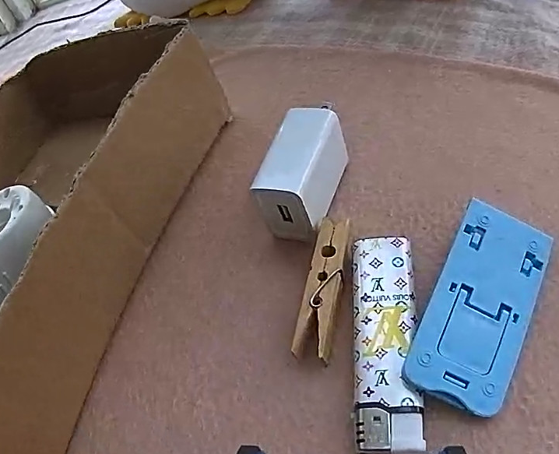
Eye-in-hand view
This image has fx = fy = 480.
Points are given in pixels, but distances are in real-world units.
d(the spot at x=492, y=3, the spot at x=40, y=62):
12.2 inches
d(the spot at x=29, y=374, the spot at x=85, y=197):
2.8 inches
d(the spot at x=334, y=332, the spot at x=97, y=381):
4.3 inches
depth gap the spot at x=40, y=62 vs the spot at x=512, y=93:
2.7 inches
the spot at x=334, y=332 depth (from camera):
6.7 inches
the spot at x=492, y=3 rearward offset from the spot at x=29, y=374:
5.2 inches
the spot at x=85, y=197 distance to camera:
7.1 inches
